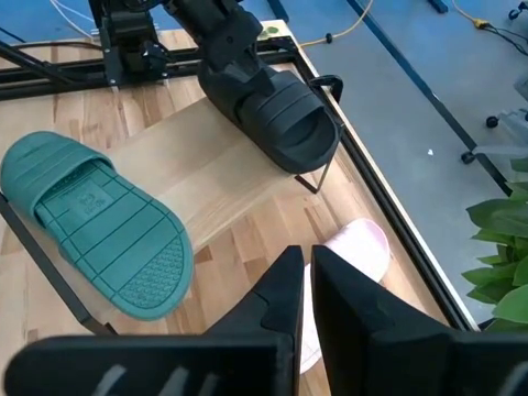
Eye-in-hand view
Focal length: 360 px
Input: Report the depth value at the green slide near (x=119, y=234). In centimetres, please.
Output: 35.4
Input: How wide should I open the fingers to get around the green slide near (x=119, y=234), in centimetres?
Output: 9.5
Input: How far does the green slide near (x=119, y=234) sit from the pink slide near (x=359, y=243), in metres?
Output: 0.351
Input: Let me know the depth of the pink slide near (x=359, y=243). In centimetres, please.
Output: 55.6
